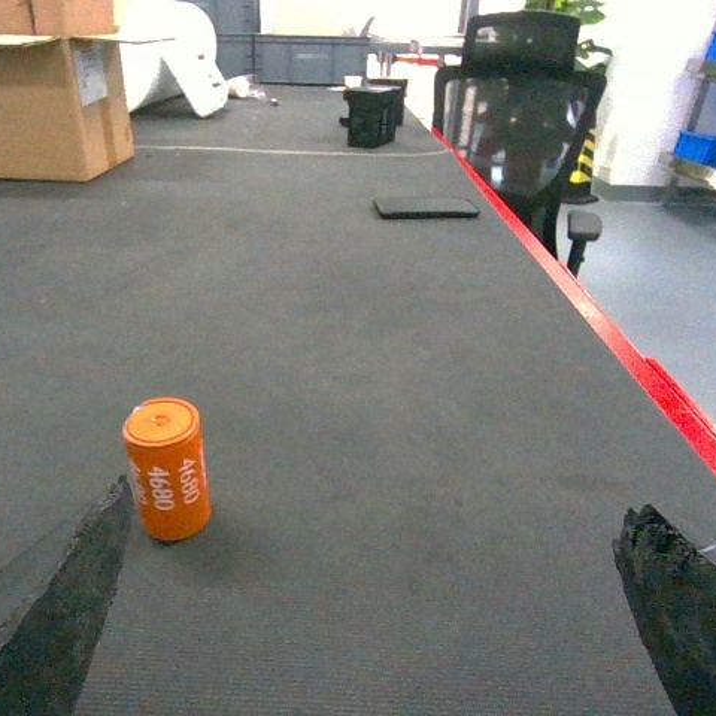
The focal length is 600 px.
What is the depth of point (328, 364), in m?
0.57
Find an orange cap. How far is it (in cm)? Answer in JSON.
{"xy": [167, 470], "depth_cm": 34.3}
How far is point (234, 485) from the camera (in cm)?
42.1
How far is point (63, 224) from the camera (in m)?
0.93
